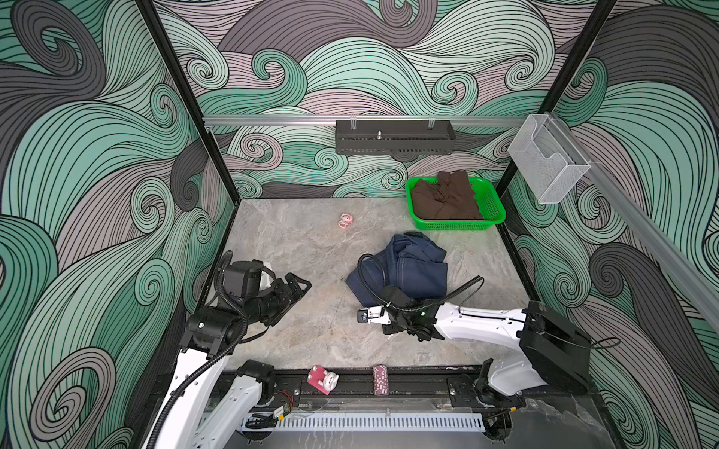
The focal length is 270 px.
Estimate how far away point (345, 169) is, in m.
1.18
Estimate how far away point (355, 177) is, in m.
1.21
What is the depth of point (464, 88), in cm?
91.7
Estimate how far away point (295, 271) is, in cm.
99.6
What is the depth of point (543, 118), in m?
0.93
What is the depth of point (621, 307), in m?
0.70
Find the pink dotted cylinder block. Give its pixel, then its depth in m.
(381, 377), 0.743 m
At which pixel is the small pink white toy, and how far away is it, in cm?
(345, 219), 113.3 cm
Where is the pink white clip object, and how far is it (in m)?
(325, 381), 0.699 m
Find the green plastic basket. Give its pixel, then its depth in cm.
(492, 209), 113.5 cm
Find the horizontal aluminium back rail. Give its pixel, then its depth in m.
(460, 120), 0.992 m
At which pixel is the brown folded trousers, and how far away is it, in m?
(453, 196), 1.161 m
